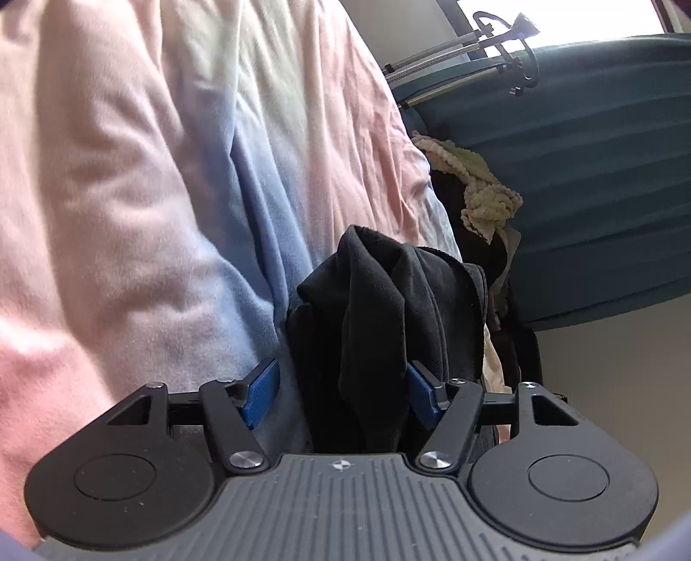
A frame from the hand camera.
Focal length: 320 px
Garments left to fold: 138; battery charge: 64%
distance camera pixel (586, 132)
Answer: 41.1 in
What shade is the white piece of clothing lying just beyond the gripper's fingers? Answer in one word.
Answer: Black
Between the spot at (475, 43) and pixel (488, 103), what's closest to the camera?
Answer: The spot at (475, 43)
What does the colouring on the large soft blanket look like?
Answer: It has soft pastel bands of pink, blue and pale cream that blend into each other.
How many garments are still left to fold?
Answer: 138 garments
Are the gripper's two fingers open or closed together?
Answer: The two fingers are open, with a gap between them.
